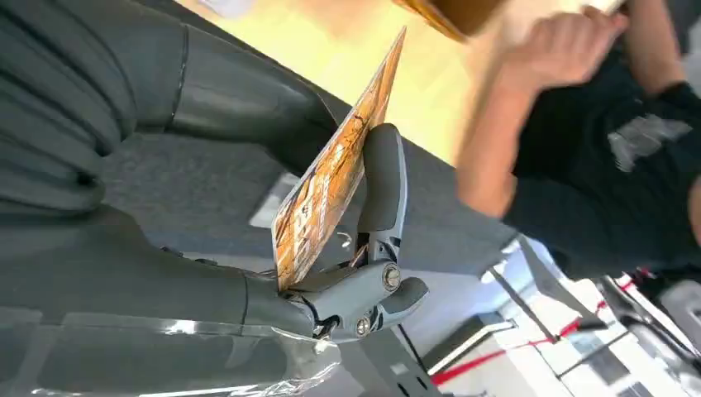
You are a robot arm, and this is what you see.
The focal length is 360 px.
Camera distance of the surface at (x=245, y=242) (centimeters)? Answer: 176.3 centimetres
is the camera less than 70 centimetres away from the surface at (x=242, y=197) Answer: No
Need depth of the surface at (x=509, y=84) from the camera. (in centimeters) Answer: 50.8 centimetres
